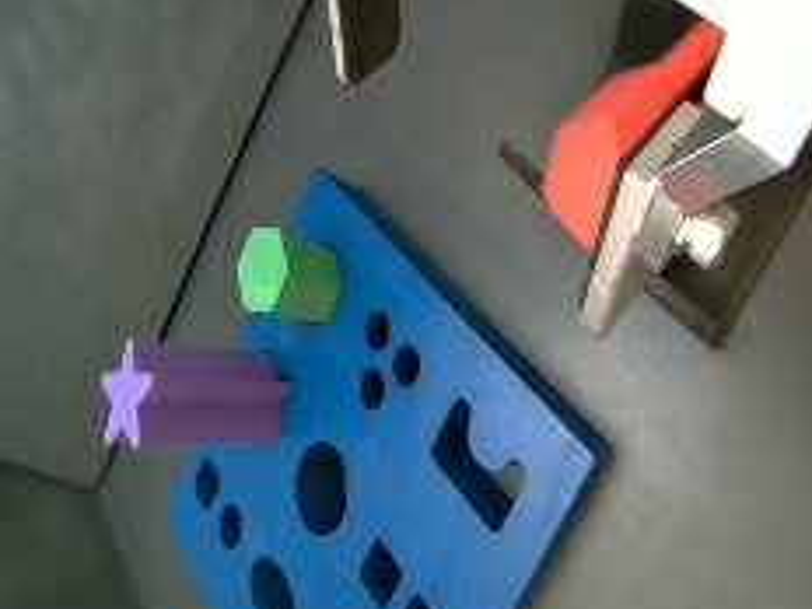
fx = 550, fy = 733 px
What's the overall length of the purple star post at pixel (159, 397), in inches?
4.1 in end to end.

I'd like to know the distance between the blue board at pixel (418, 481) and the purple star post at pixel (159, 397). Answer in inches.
Estimated: 5.6 in.

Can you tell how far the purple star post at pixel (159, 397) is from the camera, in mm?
285 mm from the camera.

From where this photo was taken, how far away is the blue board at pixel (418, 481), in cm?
31.0 cm or so.

